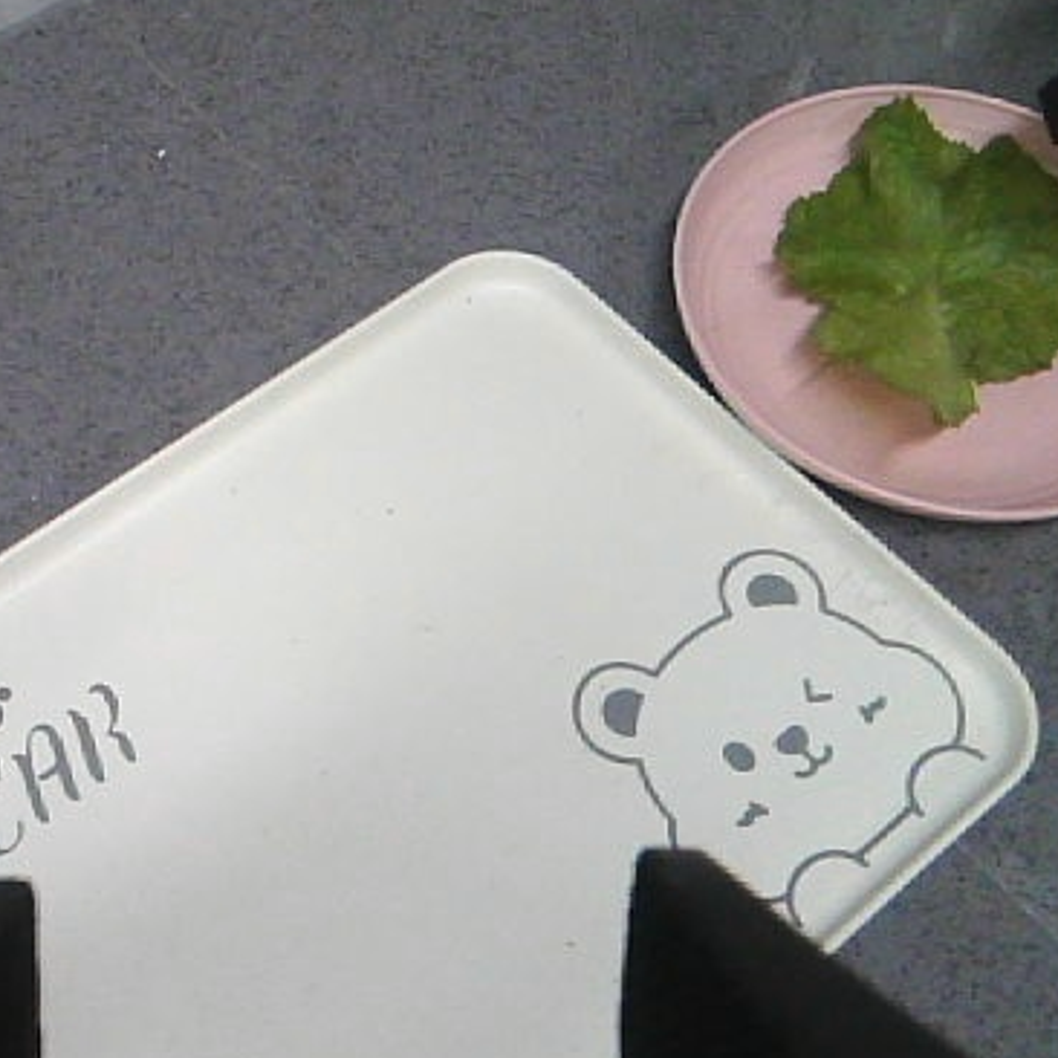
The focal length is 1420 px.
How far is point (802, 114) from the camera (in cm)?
57.0
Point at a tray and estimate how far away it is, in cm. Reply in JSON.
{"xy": [328, 718], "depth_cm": 46.5}
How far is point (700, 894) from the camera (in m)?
0.107
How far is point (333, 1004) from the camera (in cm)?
42.2
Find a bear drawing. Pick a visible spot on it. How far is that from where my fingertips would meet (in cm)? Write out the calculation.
Where the fingertips would meet: pixel (328, 951), depth ≈ 12.0 cm
Bear drawing: pixel (790, 732), depth ≈ 46.4 cm
Forward = object depth − fingertip depth = 46.4 − 12.0 = 34.4 cm
Right of the fingertips ≈ 15.0 cm
Down from the fingertips ≈ 1.4 cm
Distance = √(forward² + right² + down²) = √(34.4² + 15.0² + 1.4²) = 37.6 cm
